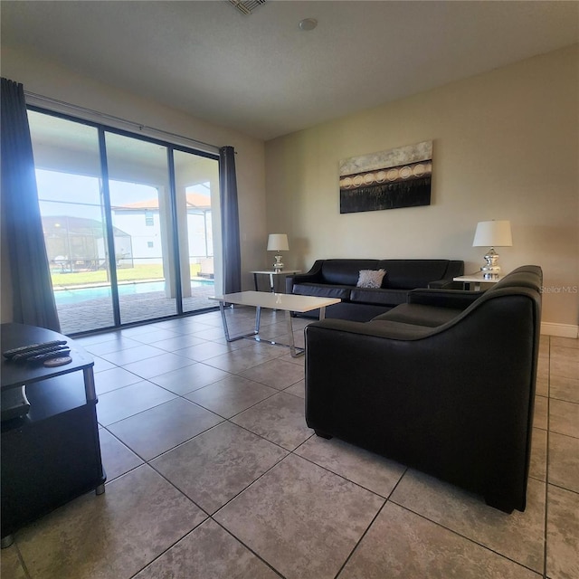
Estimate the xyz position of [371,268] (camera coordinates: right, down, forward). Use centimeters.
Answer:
(114, -30, 432)

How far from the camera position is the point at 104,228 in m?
3.74

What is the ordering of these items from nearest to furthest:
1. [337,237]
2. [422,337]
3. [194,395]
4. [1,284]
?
[422,337], [194,395], [1,284], [337,237]

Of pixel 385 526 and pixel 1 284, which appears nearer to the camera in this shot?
pixel 385 526

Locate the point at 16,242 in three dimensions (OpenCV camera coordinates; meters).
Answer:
(-2.54, -0.44, 2.89)

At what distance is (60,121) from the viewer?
350 centimetres

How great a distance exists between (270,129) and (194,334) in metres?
3.47

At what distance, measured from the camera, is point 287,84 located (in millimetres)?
3586

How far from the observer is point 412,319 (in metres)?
2.15

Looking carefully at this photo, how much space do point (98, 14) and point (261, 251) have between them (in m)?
3.67

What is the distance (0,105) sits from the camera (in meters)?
2.75

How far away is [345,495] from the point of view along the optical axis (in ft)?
4.02

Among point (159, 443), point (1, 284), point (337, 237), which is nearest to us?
point (159, 443)

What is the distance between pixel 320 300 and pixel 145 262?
369 cm

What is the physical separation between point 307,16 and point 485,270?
9.65 ft

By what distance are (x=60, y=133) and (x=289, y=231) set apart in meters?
3.37

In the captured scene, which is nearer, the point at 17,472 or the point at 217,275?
the point at 17,472

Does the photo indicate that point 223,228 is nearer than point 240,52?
No

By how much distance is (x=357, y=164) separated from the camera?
444 centimetres

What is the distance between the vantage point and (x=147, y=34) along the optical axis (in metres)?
2.72

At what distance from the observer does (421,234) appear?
4059 mm

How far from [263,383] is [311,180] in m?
3.72

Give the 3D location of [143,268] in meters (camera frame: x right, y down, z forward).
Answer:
(-2.53, -0.37, 5.38)
